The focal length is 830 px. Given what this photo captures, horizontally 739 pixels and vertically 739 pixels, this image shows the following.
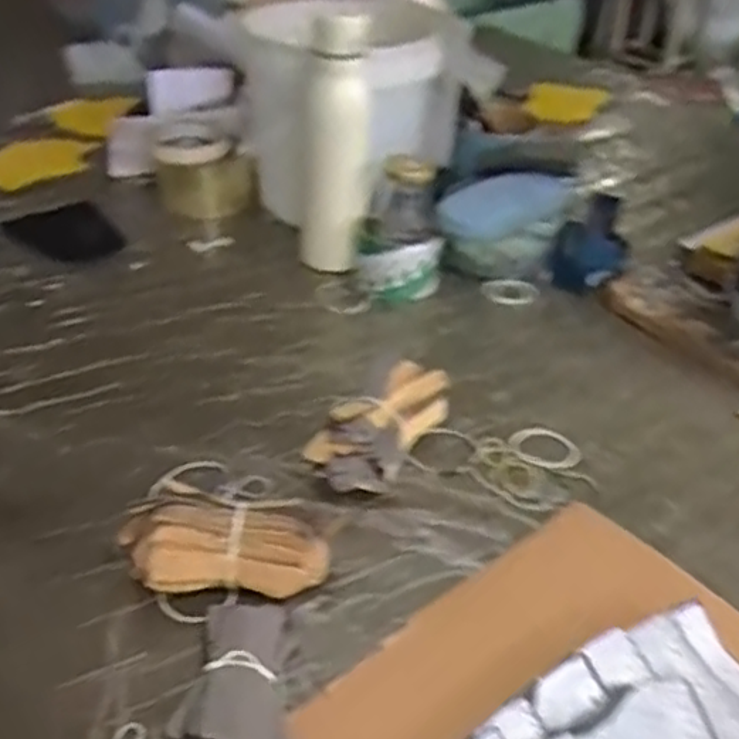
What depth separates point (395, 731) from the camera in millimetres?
435

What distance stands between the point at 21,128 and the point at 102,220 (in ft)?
1.055

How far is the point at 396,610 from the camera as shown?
1.664 feet

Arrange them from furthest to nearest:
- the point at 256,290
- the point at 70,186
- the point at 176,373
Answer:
the point at 70,186, the point at 256,290, the point at 176,373

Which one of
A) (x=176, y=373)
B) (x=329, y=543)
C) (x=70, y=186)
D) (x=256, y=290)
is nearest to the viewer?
(x=329, y=543)

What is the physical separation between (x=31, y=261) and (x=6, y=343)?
0.422 ft

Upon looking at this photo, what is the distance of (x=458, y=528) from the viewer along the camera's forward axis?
0.567 m

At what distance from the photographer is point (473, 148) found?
0.892 metres

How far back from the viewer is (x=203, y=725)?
41.2 centimetres

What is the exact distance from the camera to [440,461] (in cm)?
62.6

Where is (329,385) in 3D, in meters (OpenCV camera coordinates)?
(-0.034, 0.013, 0.702)

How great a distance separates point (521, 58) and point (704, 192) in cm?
85.0

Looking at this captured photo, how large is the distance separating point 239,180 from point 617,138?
56.4cm

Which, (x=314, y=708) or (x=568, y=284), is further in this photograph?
(x=568, y=284)

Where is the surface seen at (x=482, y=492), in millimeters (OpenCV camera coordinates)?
(81, 88, 595)

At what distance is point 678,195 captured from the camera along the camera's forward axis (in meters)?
1.062

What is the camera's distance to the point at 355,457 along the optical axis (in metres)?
0.565

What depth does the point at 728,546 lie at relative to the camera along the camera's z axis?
566mm

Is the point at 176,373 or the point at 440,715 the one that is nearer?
the point at 440,715

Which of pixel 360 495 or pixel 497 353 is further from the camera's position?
pixel 497 353

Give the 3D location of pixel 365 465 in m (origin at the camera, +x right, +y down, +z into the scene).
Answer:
(-0.003, 0.066, 0.566)

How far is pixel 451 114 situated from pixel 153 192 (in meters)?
0.359

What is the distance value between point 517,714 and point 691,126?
38.68 inches
